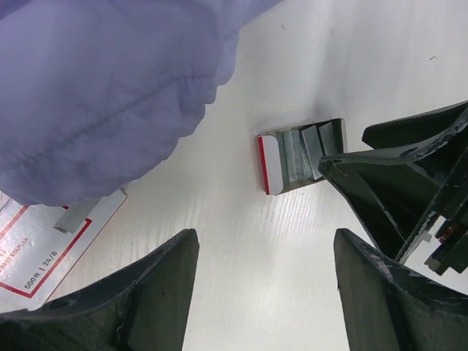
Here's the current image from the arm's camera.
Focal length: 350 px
lateral correction for the flat red-and-white cardboard box seen at (13, 256) = 0.11 meters left
